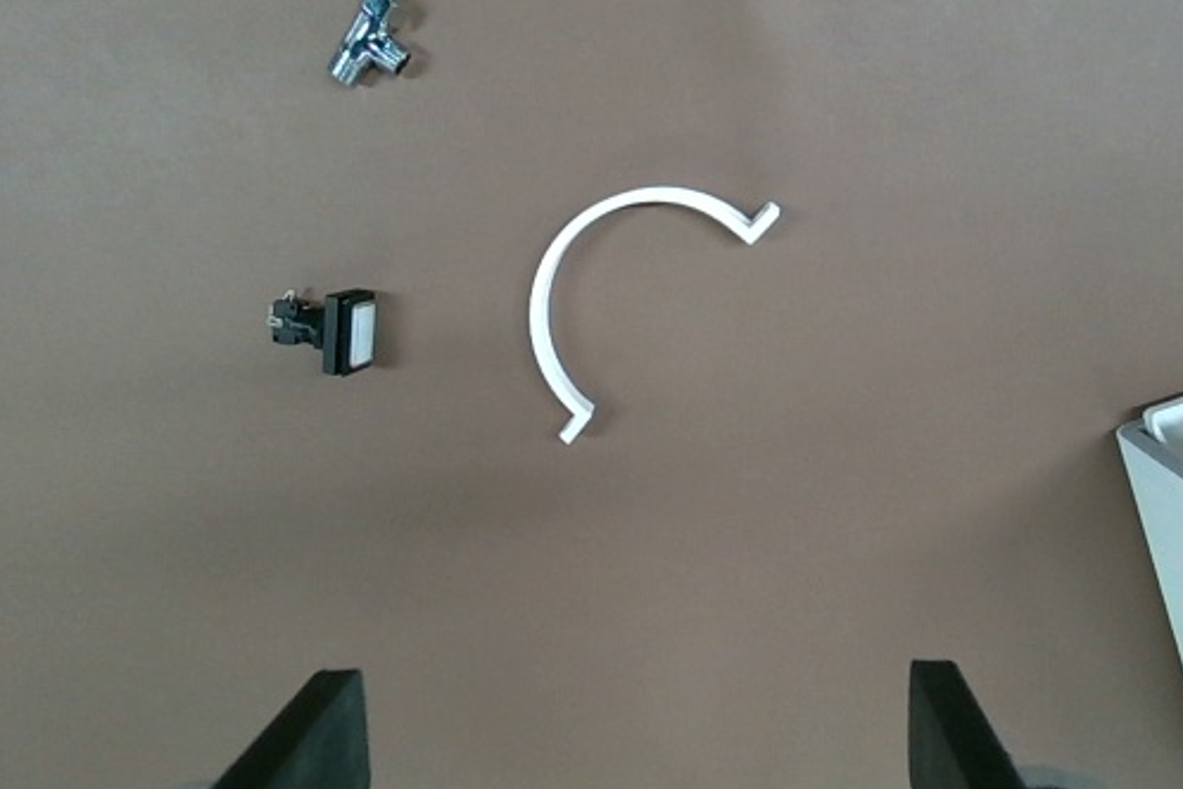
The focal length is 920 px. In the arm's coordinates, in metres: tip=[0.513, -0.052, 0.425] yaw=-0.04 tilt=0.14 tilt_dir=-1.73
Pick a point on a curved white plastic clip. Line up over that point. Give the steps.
Curved white plastic clip: pixel (749, 229)
Spot straight below the gripper: (695, 282)
Error right in the image ≈ 0.035 m
Error up in the image ≈ 0.034 m
Image right, in the arm's axes = (cos(yaw), sin(yaw)) = (cos(-0.04), sin(-0.04)) = (0.999, -0.040)
Image up, in the arm's axes = (-sin(yaw), cos(yaw)) = (0.040, 0.999)
Move = error right · image right + error up · image up = 0.035 · (0.999, -0.040) + 0.034 · (0.040, 0.999) = (0.036, 0.033) m
Target = tip + move = (0.513, -0.052) + (0.036, 0.033) = (0.549, -0.019) m
Distance to move = √(0.036² + 0.033²) = 0.049 m
Lined up already (within 0.02 m)? 0.049 ≥ 0.02, so no
